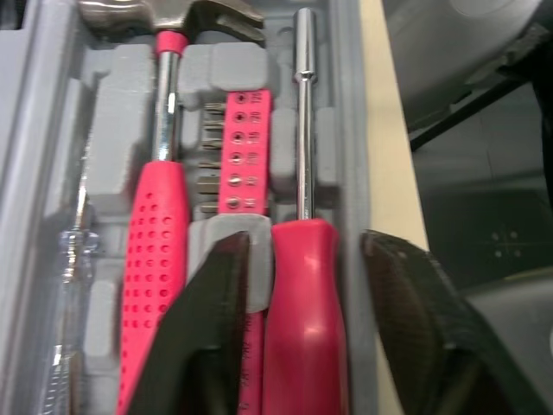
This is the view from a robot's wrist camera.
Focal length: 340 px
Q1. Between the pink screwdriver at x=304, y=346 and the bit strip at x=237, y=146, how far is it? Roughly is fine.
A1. approximately 7 cm

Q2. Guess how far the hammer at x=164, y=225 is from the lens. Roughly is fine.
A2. approximately 11 cm

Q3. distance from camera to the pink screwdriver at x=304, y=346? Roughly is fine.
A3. approximately 9 cm

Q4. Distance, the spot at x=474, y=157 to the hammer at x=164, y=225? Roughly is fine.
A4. approximately 88 cm

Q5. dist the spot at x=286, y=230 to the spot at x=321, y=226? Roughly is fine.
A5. approximately 1 cm

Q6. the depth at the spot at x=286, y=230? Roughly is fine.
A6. approximately 10 cm

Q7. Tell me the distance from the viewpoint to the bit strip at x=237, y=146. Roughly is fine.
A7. approximately 12 cm

